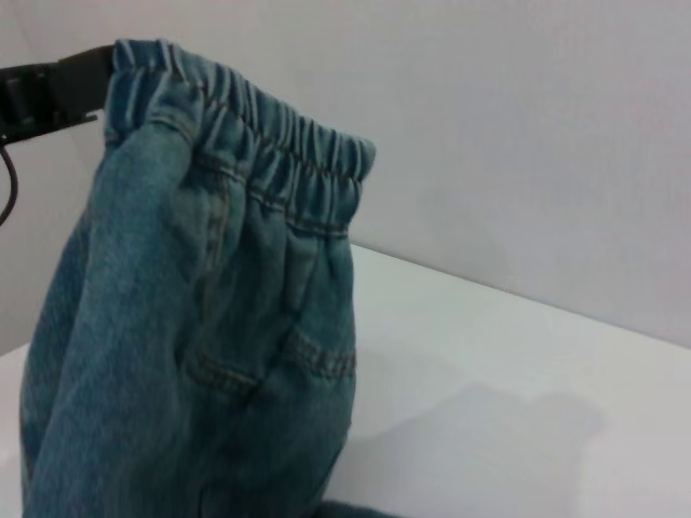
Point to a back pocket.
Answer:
(270,367)

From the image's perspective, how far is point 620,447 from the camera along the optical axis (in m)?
0.336

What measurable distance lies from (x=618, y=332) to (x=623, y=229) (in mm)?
69

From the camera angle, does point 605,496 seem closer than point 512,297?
Yes

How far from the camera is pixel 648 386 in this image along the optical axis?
370 mm

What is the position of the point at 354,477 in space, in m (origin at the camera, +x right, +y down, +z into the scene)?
(0.001, 0.122, 0.369)

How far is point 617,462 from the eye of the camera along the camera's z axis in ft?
1.077

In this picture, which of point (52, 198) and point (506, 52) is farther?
point (52, 198)

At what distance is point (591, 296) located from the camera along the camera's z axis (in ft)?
1.442

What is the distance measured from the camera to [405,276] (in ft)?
1.839

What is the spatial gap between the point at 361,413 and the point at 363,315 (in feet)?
0.396

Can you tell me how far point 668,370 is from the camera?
377 mm

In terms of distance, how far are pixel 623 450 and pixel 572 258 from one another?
143 millimetres

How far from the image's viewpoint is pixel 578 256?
17.04 inches

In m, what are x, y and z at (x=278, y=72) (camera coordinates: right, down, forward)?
(-0.069, -0.173, 0.606)

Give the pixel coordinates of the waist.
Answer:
[249,130]

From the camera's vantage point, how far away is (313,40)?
541 millimetres

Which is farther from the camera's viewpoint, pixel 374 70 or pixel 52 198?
pixel 52 198

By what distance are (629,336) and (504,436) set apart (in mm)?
113
